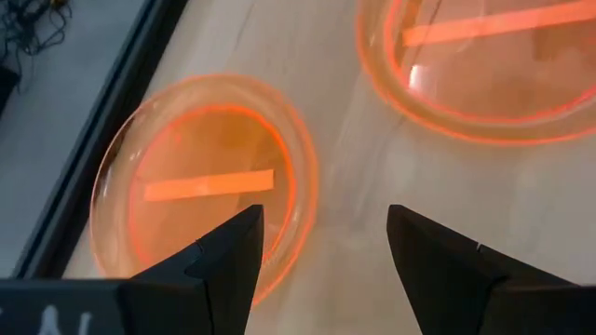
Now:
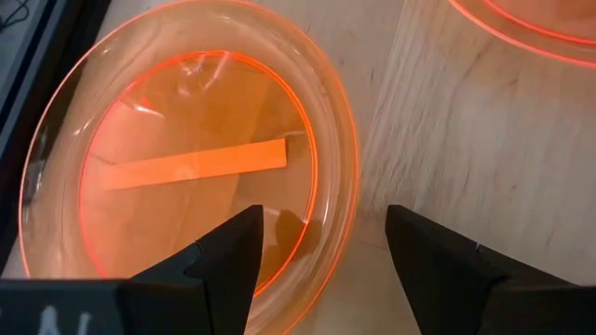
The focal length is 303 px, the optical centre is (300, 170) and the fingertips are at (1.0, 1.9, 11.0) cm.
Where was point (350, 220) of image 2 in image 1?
[310, 229]
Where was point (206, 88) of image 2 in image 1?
[220, 131]
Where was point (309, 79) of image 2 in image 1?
[289, 130]
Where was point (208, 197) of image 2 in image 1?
[217, 209]
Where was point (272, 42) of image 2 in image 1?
[265, 105]
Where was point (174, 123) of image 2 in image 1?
[197, 154]
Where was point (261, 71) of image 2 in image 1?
[258, 122]
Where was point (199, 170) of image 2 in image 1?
[213, 189]
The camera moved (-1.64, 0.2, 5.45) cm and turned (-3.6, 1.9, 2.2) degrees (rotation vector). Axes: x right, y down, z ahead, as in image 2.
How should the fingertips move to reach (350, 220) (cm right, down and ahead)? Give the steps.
Match in image 1: (310, 229)
Lens distortion: small
Without the rotation = (310, 229) rotated by (3.6, -1.9, -2.2) degrees = (302, 209)
Disparity in x = 302 - 350 = -48 px
Pixels from centre = 302 - 300 = 2 px
Depth = (focal length × move right - pixels from centre × move ahead) / disparity = (303 × (-1.64) - 2 × 5.45) / (-48) = (-496.92 - 10.9) / (-48) = -507.82 / (-48) = 10.6 cm
Right of the camera = (x - centre x) × depth / focal length = (350 - 300) × 10.6 / 303 = 1.7 cm
Down from the camera = (y - centre y) × depth / focal length = (220 - 170) × 10.6 / 303 = 1.7 cm
From the fingertips = (right, down, depth) - fingertips = (1.7, 1.7, 10.6) - (1.0, 1.9, 11.0) = (0.7, -0.2, -0.4) cm
Would the fingertips close on that exact spot? yes
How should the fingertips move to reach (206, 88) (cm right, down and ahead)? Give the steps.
Match in image 1: (220, 131)
Lens distortion: small
Without the rotation = (220, 131) rotated by (3.6, -1.9, -2.2) degrees = (206, 114)
Disparity in y = 114 - 88 = 26 px
Pixels from centre = 114 - 170 = -56 px
Depth = (focal length × move down - pixels from centre × move ahead) / disparity = (303 × 0.2 - (-56) × 5.45) / 26 = (60.6 - (-305.2)) / 26 = 365.8 / 26 = 14.1 cm
Right of the camera = (x - centre x) × depth / focal length = (206 - 300) × 14.1 / 303 = -4.4 cm
Down from the camera = (y - centre y) × depth / focal length = (88 - 170) × 14.1 / 303 = -3.8 cm
From the fingertips = (right, down, depth) - fingertips = (-4.4, -3.8, 14.1) - (1.0, 1.9, 11.0) = (-5.4, -5.7, 3.1) cm
Would the fingertips close on that exact spot? no
